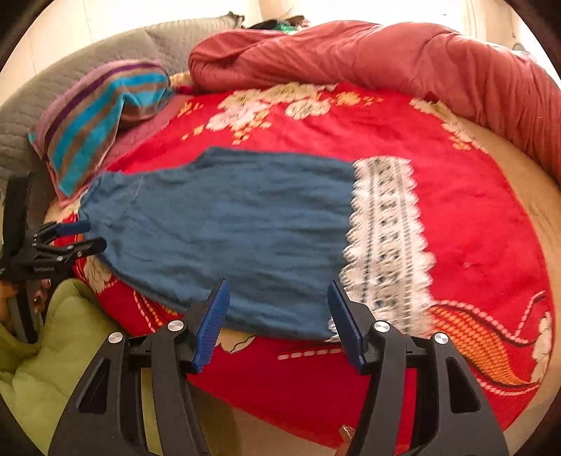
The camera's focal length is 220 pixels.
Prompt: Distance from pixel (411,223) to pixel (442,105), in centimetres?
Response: Around 51.3 centimetres, point to point.

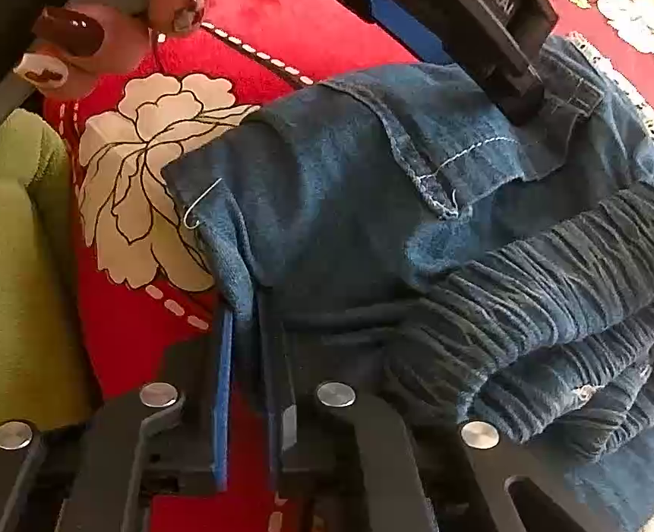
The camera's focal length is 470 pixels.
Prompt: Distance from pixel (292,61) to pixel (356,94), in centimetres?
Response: Around 8.3 centimetres, point to point.

